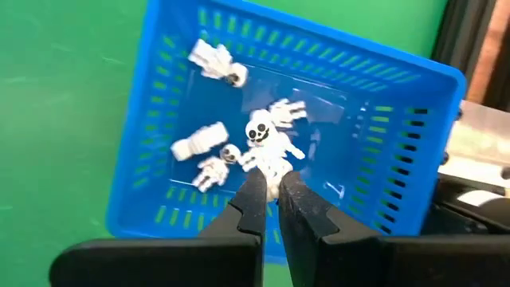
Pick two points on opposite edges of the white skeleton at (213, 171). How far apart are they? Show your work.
True span ≈ 3.5 cm
Edge pixels: (193, 185), (240, 154)
Span in pixels = √((240 - 193)² + (185 - 154)²) = 56 px
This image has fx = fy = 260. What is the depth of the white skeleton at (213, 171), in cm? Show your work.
Distance = focal length · true span / span in pixels = 260 · 3.5 / 56 = 16.2 cm
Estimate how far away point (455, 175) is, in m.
0.176
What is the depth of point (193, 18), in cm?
12.4
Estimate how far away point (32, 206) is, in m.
0.162
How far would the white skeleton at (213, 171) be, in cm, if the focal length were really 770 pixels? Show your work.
Distance = focal length · true span / span in pixels = 770 · 3.5 / 56 = 48.1 cm
